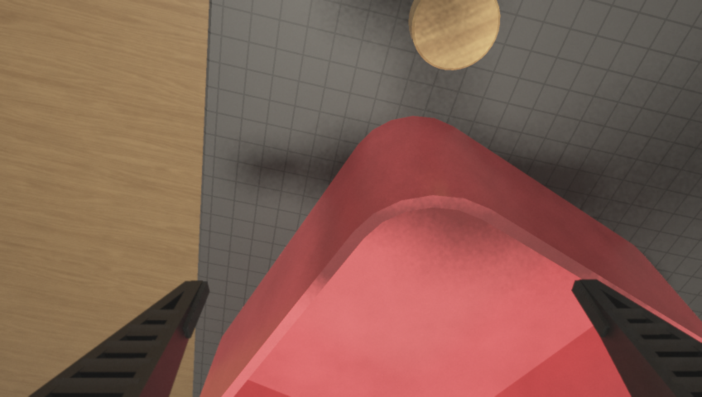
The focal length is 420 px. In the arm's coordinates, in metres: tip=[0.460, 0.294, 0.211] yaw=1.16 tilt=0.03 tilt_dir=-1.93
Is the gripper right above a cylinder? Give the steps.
Cylinder: pixel (454, 31)
Spot straight below the gripper: (379, 121)
Offset right in the image: about 0.031 m
Offset up in the image: about 0.049 m
Image right, in the arm's axes = (cos(yaw), sin(yaw)) = (cos(1.16), sin(1.16)) = (0.399, 0.917)
Image up, in the arm's axes = (-sin(yaw), cos(yaw)) = (-0.917, 0.399)
Move = offset right * image right + offset up * image up = 0.031 * (0.399, 0.917) + 0.049 * (-0.917, 0.399) = (-0.033, 0.048) m
Target = tip + move = (0.460, 0.294) + (-0.033, 0.048) = (0.427, 0.342) m
Distance to move = sqrt((-0.033)^2 + 0.048^2) = 0.058 m
Lined up (within 0.02 m)? 0.058 >= 0.02, so no
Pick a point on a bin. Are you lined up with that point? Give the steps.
Bin: pixel (435, 284)
Spot straight below the gripper: (379, 121)
Offset right in the image: about 0.040 m
Offset up in the image: about -0.115 m
Image right, in the arm's axes = (cos(yaw), sin(yaw)) = (cos(1.16), sin(1.16)) = (0.399, 0.917)
Image up, in the arm's axes = (-sin(yaw), cos(yaw)) = (-0.917, 0.399)
Move = offset right * image right + offset up * image up = 0.040 * (0.399, 0.917) + (-0.115) * (-0.917, 0.399) = (0.121, -0.009) m
Target = tip + move = (0.460, 0.294) + (0.121, -0.009) = (0.581, 0.285) m
Distance to move = sqrt(0.121^2 + (-0.009)^2) = 0.121 m
Lined up (within 0.02 m)? 0.121 >= 0.02, so no
